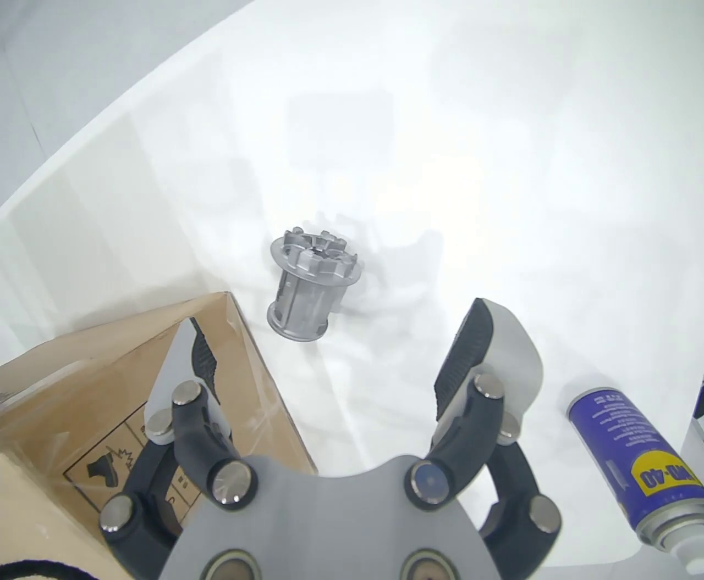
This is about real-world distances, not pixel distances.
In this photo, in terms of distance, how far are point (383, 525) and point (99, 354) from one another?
0.600 feet

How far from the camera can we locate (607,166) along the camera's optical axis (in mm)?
137

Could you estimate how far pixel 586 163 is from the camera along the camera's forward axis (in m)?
0.139

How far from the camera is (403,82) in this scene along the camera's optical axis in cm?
14.3

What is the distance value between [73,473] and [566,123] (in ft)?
0.955

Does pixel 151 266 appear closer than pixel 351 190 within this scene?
No

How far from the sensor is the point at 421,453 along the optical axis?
0.253 m

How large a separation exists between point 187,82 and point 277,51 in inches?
2.67

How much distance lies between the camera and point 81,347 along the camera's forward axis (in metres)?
0.193

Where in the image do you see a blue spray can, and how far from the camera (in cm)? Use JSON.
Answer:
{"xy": [632, 468], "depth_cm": 13.7}

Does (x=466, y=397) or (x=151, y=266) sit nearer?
(x=466, y=397)

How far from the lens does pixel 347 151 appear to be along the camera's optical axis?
0.164 metres

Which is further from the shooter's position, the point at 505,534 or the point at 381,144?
the point at 381,144

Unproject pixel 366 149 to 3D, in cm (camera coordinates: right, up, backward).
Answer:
(1.1, 8.7, -16.1)

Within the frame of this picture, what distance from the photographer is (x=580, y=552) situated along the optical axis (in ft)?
0.877

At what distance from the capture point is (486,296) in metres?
0.181

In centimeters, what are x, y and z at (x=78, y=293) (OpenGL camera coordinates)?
(-29.6, -0.3, -27.4)
